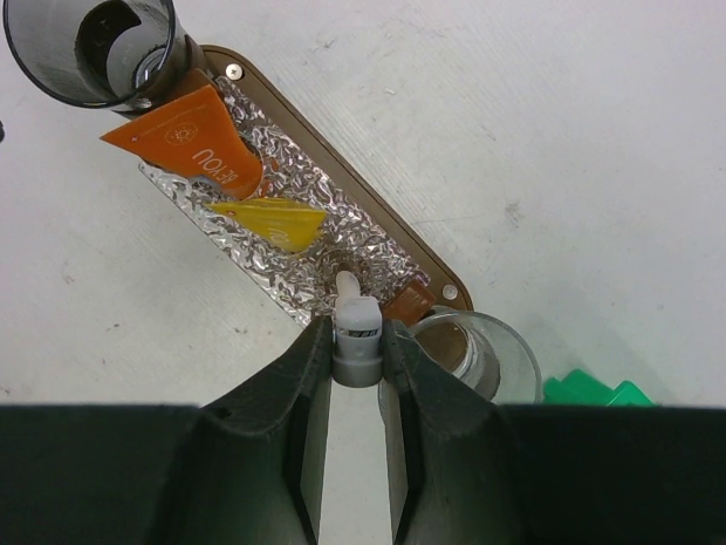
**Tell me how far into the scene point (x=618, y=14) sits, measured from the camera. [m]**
0.350m

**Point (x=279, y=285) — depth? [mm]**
272mm

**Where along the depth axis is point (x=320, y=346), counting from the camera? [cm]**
12.2cm

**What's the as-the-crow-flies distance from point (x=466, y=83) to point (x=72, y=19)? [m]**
0.262m

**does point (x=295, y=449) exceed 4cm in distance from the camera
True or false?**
True

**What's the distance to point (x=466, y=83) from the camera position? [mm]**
355mm

